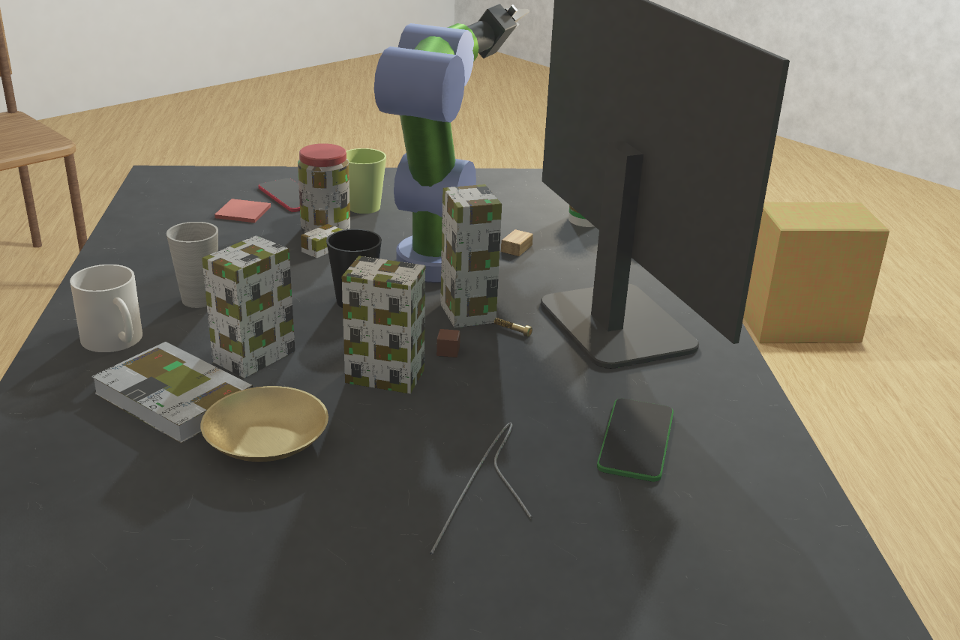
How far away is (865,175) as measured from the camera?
4.33 meters

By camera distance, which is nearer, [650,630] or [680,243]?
[650,630]

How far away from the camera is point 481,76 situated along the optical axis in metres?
5.43

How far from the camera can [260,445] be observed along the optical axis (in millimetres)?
1254

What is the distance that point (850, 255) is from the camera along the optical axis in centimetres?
293.5

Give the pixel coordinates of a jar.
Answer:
[323, 186]

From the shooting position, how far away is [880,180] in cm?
429.5

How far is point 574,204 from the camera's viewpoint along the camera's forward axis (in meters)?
1.62

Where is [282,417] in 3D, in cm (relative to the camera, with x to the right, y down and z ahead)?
(-24.8, 12.3, 130.4)

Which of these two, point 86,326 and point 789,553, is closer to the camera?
point 789,553

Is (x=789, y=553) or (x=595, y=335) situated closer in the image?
(x=789, y=553)

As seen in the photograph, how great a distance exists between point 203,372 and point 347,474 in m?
0.27

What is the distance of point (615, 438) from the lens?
128.5 cm

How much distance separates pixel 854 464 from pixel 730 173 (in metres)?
1.56

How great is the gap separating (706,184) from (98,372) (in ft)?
2.73

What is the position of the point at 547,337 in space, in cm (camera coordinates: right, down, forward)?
(9.8, 2.6, 151.7)

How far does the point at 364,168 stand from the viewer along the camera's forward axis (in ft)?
6.03

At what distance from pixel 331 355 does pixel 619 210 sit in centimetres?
44.8
